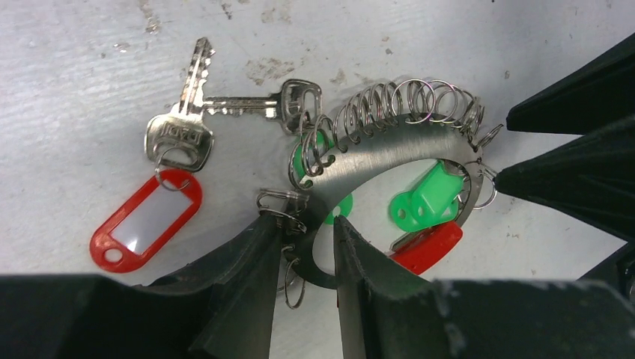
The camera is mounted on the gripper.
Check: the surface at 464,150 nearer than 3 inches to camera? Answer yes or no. No
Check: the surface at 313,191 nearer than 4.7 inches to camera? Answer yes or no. No
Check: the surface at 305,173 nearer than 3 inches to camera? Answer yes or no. No
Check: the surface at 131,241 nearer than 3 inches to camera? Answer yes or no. No
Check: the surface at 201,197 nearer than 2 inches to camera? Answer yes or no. No
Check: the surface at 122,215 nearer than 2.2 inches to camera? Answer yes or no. No
